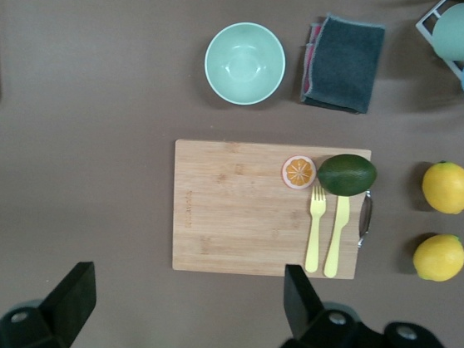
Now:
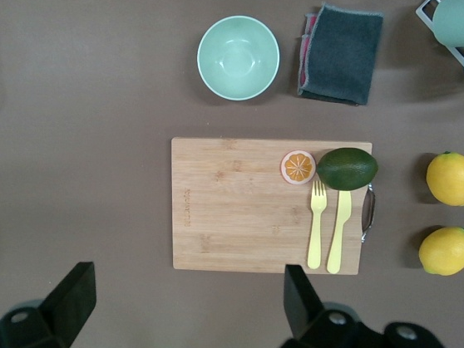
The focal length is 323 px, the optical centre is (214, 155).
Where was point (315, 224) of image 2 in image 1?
[314, 228]
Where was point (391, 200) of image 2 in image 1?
[388, 207]
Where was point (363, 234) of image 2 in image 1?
[360, 239]
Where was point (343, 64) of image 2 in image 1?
[345, 73]
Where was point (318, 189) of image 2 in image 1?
[318, 194]
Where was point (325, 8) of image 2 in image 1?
[330, 19]
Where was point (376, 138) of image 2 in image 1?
[375, 146]
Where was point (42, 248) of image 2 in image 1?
[41, 246]
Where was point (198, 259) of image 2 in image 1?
[197, 260]
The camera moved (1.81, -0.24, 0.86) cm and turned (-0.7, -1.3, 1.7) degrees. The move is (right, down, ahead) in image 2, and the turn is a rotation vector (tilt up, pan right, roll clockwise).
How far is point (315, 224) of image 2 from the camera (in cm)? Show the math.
Match in image 1: (314, 228)
Lens distortion: small
With the camera's turn undone = (314, 228) rotated by (0.7, 1.3, -1.7) degrees = (324, 221)
Shift in x = 324 - 315 = 9 px, too small to triangulate
Depth by eye ≈ 55.5 cm
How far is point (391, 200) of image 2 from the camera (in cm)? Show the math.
Match in image 1: (388, 207)
Lens distortion: small
With the camera's turn undone = (388, 207) rotated by (0.7, 1.3, -1.7) degrees = (399, 198)
Shift in x = 399 - 391 = 8 px, too small to triangulate
Depth by eye ≈ 55.3 cm
